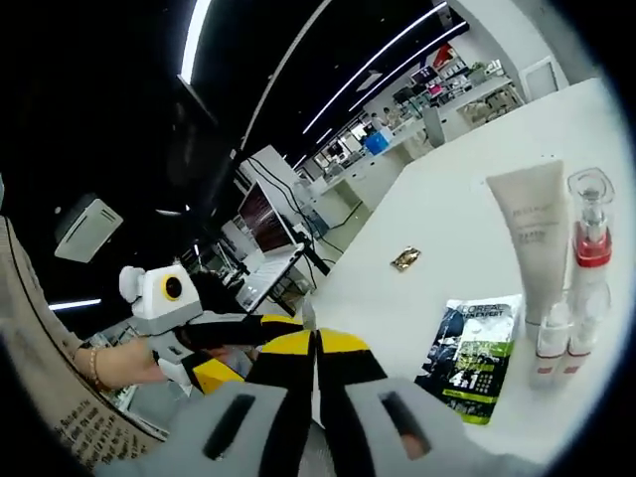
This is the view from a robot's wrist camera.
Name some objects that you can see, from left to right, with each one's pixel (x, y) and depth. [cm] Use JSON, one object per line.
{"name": "computer monitor", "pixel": [267, 228], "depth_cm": 70.6}
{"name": "computer monitor", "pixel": [335, 149], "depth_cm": 512.9}
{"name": "blue box", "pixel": [376, 143], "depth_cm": 255.2}
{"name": "computer monitor", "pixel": [403, 94], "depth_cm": 390.5}
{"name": "gold foil packet", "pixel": [409, 254], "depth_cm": 42.9}

